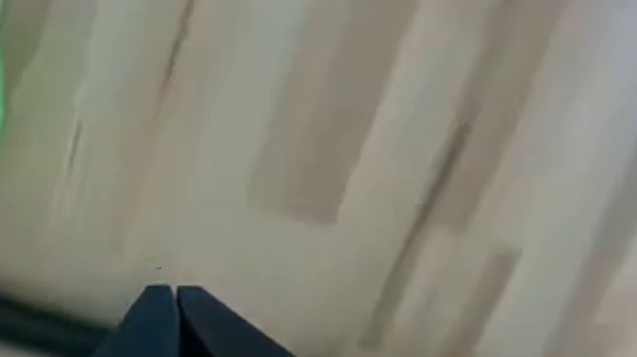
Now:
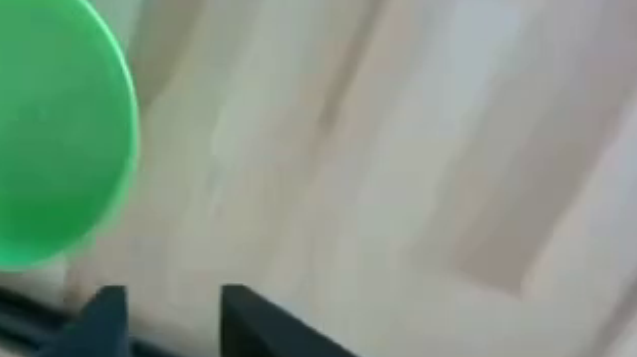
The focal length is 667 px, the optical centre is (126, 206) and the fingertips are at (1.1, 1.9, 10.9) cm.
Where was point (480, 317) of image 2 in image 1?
[303, 249]
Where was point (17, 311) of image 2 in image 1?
out of view
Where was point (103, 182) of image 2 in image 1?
out of view
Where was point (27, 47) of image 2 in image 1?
out of view
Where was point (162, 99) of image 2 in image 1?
[26, 76]
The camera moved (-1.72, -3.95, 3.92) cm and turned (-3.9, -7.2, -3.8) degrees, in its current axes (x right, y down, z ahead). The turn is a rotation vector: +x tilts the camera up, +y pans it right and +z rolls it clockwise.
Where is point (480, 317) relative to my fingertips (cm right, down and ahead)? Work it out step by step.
In image 1: (303, 249)
Lens distortion: small
Corrected for the turn = (303, 249) rotated by (3.9, 7.2, 3.8) degrees = (394, 219)
Disparity in y = 219 - 317 = -98 px
Pixels from centre = 219 - 206 = 13 px
Depth = (focal length * move down - pixels from centre * move ahead) / disparity = (667 * (-3.95) - 13 * 3.92) / (-98) = (-2634.65 - 50.96) / (-98) = -2685.61 / (-98) = 27.4 cm
Right of the camera ~ 14.8 cm
Down from the camera ~ 4.6 cm
From the fingertips = (right, down, depth) - fingertips = (14.8, 4.6, 27.4) - (1.1, 1.9, 10.9) = (13.7, 2.7, 16.5) cm
Between the fingers? no
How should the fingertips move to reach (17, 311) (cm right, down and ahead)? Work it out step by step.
In image 1: out of view, so can't triangulate
Depth by eye ~ 31.2 cm
Right of the camera = (x - centre x) * depth / focal length = (17 - 126) * 31.2 / 667 = -5.1 cm
Down from the camera = (y - centre y) * depth / focal length = (311 - 206) * 31.2 / 667 = 4.9 cm
From the fingertips = (right, down, depth) - fingertips = (-5.1, 4.9, 31.2) - (1.1, 1.9, 10.9) = (-6.2, 3.0, 20.3) cm
Between the fingers? no
